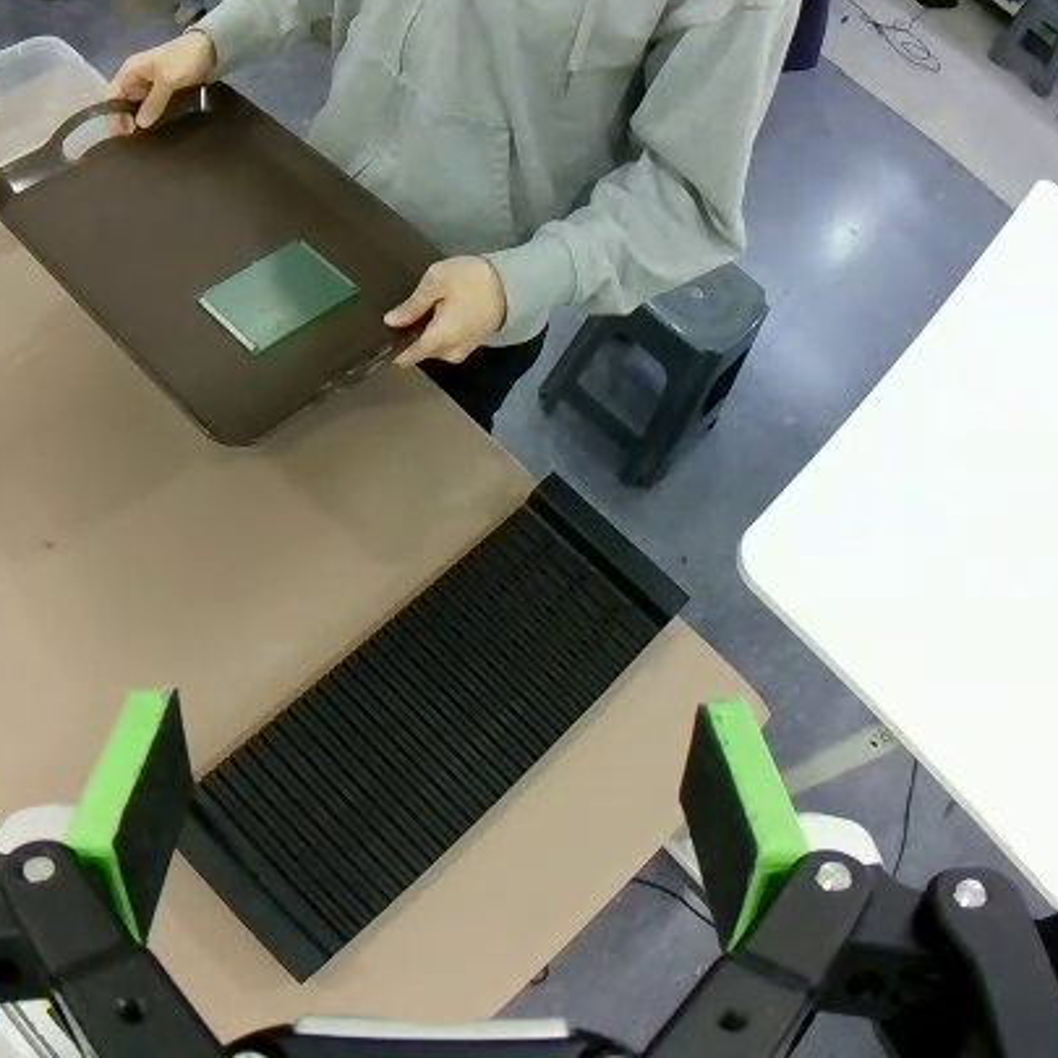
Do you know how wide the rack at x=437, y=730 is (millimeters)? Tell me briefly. Just about 179 millimeters.
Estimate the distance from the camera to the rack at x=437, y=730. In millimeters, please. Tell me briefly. It's 772 millimeters away.
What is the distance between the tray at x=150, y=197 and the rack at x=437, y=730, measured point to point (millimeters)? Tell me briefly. I'd say 545 millimeters.
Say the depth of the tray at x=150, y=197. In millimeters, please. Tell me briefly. Its depth is about 832 millimeters.
